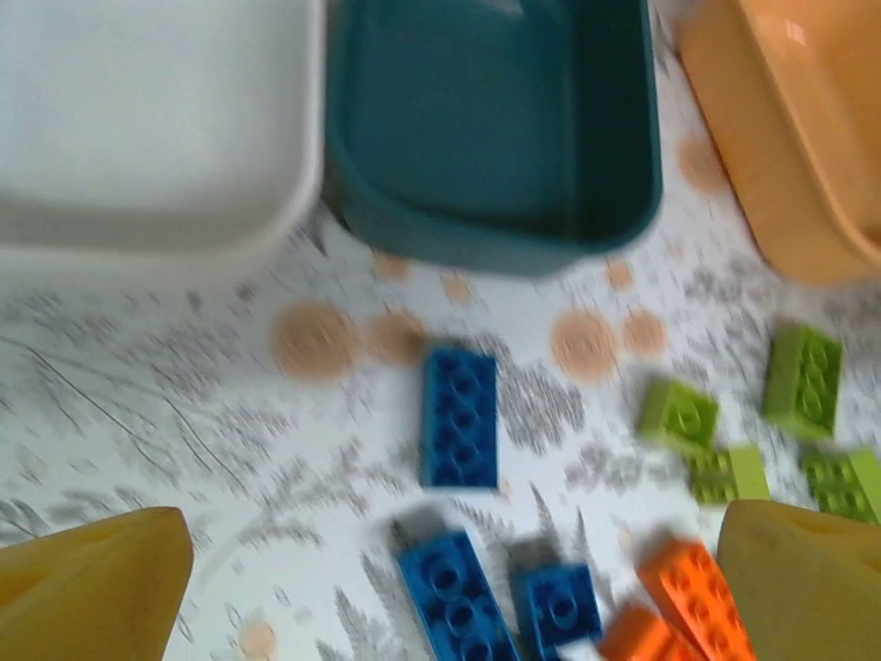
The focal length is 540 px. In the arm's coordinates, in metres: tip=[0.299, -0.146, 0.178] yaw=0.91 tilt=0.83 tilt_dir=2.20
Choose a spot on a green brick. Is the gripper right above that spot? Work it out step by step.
Green brick: at (805, 365)
Going straight down, the gripper lands at: (347, 523)
Error right in the picture ≈ 0.264 m
Error up in the picture ≈ 0.085 m
Picture right, in the arm's axes = (cos(yaw), sin(yaw)) = (cos(0.91), sin(0.91)) = (0.614, 0.790)
Picture up, in the arm's axes = (-sin(yaw), cos(yaw)) = (-0.790, 0.614)
Move = error right × picture right + error up × picture up = 0.264 × (0.614, 0.790) + 0.085 × (-0.790, 0.614) = (0.095, 0.261) m
Goal = tip + move = (0.299, -0.146) + (0.095, 0.261) = (0.394, 0.115) m
Length of the move = √(0.095² + 0.261²) = 0.278 m
Lined up (within 0.02 m)? 0.278 ≥ 0.02, so no
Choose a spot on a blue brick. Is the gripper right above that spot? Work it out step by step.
Blue brick: at (460, 450)
Going straight down, the gripper lands at: (347, 523)
Error right in the picture ≈ 0.047 m
Error up in the picture ≈ 0.031 m
Picture right, in the arm's axes = (cos(yaw), sin(yaw)) = (cos(0.91), sin(0.91)) = (0.614, 0.790)
Picture up, in the arm's axes = (-sin(yaw), cos(yaw)) = (-0.790, 0.614)
Move = error right × picture right + error up × picture up = 0.047 × (0.614, 0.790) + 0.031 × (-0.790, 0.614) = (0.004, 0.056) m
Goal = tip + move = (0.299, -0.146) + (0.004, 0.056) = (0.303, -0.090) m
Length of the move = √(0.004² + 0.056²) = 0.056 m
Lined up (within 0.02 m)? 0.056 ≥ 0.02, so no
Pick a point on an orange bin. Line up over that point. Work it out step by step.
Orange bin: at (793, 185)
Going straight down, the gripper lands at: (347, 523)
Error right in the picture ≈ 0.246 m
Error up in the picture ≈ 0.186 m
Picture right, in the arm's axes = (cos(yaw), sin(yaw)) = (cos(0.91), sin(0.91)) = (0.614, 0.790)
Picture up, in the arm's axes = (-sin(yaw), cos(yaw)) = (-0.790, 0.614)
Move = error right × picture right + error up × picture up = 0.246 × (0.614, 0.790) + 0.186 × (-0.790, 0.614) = (0.004, 0.309) m
Goal = tip + move = (0.299, -0.146) + (0.004, 0.309) = (0.303, 0.163) m
Length of the move = √(0.004² + 0.309²) = 0.309 m
Lined up already (within 0.02 m)? 0.309 ≥ 0.02, so no
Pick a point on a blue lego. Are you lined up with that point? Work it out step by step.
Blue lego: at (457, 606)
Going straight down, the gripper lands at: (347, 523)
Error right in the picture ≈ 0.045 m
Error up in the picture ≈ -0.033 m
Picture right, in the arm's axes = (cos(yaw), sin(yaw)) = (cos(0.91), sin(0.91)) = (0.614, 0.790)
Picture up, in the arm's axes = (-sin(yaw), cos(yaw)) = (-0.790, 0.614)
Move = error right × picture right + error up × picture up = 0.045 × (0.614, 0.790) + (-0.033) × (-0.790, 0.614) = (0.054, 0.015) m
Goal = tip + move = (0.299, -0.146) + (0.054, 0.015) = (0.353, -0.131) m
Length of the move = √(0.054² + 0.015²) = 0.056 m
Lined up (within 0.02 m)? 0.056 ≥ 0.02, so no
